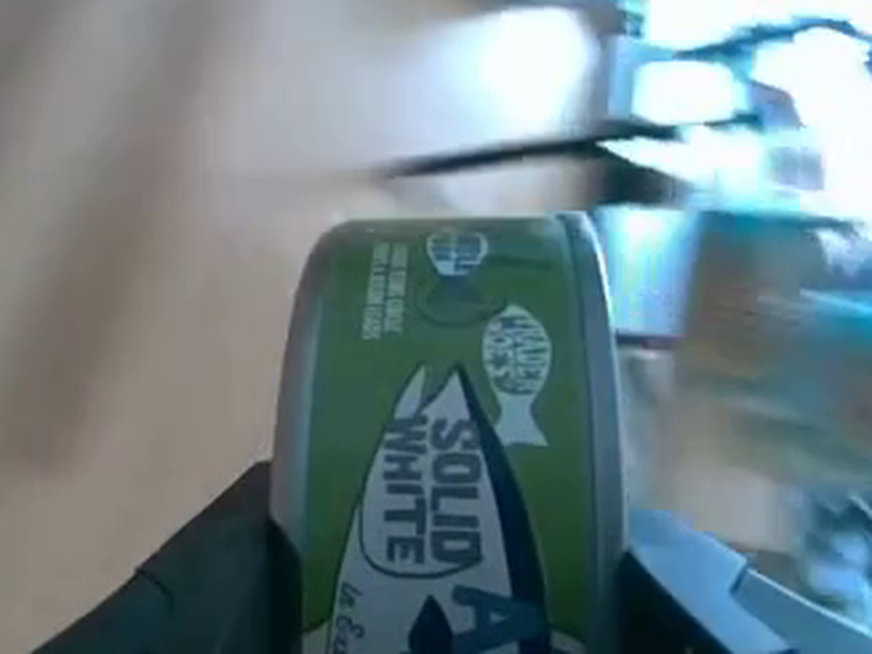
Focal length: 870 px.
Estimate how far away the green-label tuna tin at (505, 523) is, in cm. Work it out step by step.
Physical span ≈ 3.2 cm
Endpoints: (290, 532), (623, 519)
Apparent span = √((623 - 290)² + (532 - 519)²) = 333 px
Distance from the camera = focal length · physical span / apparent span = 870 · 3.2 / 333 = 8.4 cm
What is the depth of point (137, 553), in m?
0.296
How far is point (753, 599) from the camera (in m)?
0.072
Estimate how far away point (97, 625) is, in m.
0.066
